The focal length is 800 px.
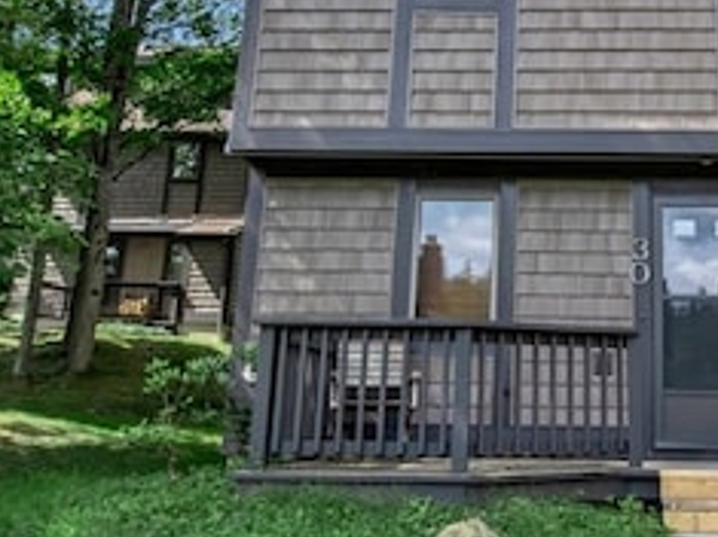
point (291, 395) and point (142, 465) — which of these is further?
point (142, 465)

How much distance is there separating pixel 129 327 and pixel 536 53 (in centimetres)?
1302

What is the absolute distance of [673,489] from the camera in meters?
5.58

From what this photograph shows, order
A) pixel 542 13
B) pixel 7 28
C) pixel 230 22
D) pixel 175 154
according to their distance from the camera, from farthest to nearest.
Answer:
1. pixel 175 154
2. pixel 230 22
3. pixel 7 28
4. pixel 542 13

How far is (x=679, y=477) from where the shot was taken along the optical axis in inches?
221

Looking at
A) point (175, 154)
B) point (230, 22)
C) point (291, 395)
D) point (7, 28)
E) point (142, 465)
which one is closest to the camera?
point (291, 395)

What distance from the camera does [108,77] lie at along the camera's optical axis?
13.8 meters

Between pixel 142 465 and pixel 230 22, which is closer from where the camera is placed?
pixel 142 465

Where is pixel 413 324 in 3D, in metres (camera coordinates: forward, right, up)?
(5.81, 0.45, -0.39)

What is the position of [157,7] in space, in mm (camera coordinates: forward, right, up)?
(14057, -3061, 4309)

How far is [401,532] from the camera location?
5.02m

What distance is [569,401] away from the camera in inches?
233

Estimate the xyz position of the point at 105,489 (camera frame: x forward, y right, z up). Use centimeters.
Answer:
(649, -167, -155)

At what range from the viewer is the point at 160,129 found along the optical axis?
14445mm

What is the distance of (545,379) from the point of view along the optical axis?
665 centimetres

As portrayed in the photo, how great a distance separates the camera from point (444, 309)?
291 inches

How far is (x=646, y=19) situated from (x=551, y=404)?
377 cm

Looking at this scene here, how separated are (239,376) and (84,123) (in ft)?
22.1

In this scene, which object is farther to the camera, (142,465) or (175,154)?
(175,154)

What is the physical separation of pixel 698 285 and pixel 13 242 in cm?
659

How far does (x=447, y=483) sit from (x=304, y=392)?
1.24 m

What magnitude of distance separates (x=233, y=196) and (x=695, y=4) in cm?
1492

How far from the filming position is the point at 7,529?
5.94m
